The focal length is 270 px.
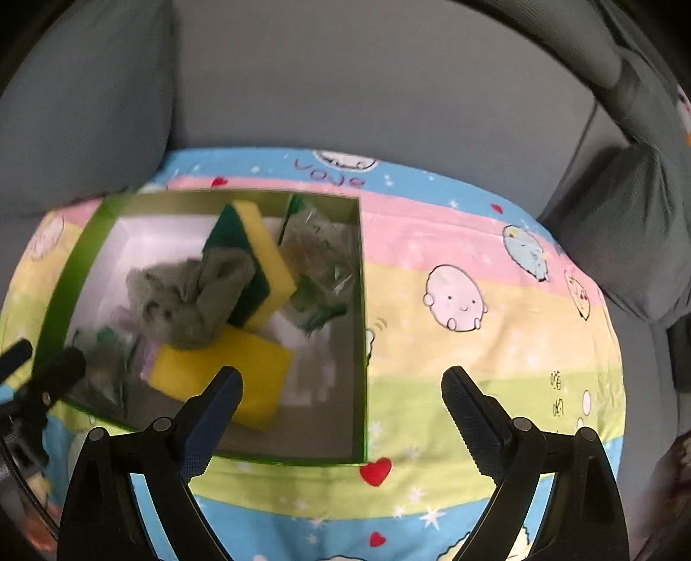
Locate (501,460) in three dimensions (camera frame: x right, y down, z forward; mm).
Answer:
(48, 50, 58)

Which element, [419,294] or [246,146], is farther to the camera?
[246,146]

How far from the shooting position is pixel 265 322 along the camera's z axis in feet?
0.677

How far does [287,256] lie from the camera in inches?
7.41

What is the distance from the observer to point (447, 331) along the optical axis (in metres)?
0.241

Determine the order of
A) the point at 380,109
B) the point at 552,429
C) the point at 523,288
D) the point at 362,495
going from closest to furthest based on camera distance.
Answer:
the point at 362,495
the point at 552,429
the point at 523,288
the point at 380,109

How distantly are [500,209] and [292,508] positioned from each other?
0.463m

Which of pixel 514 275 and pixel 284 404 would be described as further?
pixel 514 275

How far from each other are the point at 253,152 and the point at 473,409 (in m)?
0.417

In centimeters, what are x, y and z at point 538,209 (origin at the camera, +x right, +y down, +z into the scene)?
(42.1, -18.7, 43.6)

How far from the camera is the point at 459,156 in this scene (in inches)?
14.87

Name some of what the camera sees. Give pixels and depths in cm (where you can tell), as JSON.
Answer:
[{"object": "green-backed sponge", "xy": [258, 258], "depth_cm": 17.1}, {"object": "grey-green cloth", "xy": [189, 297]}, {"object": "green box", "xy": [361, 301], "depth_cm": 17.1}, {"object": "cartoon blanket", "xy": [474, 354], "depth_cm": 23.2}, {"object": "flat yellow sponge", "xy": [261, 372]}]

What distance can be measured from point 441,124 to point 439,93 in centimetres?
5.4

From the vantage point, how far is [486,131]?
335mm

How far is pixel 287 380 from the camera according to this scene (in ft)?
0.652

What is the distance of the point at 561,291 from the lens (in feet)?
0.984

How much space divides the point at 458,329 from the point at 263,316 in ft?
0.595

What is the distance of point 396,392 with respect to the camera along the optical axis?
0.682 feet
